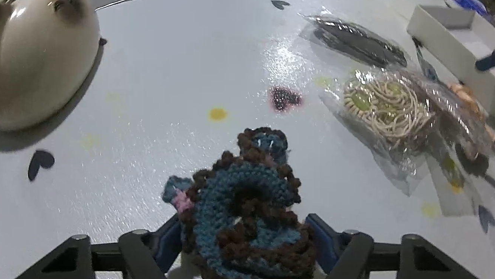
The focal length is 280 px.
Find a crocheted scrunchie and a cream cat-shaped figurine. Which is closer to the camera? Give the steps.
Crocheted scrunchie: pixel (241, 233), depth ≈ 12.0 cm
Cream cat-shaped figurine: pixel (32, 49), depth ≈ 15.8 cm
Depths: 12.0 < 15.8
Closer: crocheted scrunchie
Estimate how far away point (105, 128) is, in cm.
21.1
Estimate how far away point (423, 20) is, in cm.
32.8
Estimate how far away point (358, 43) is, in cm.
28.4
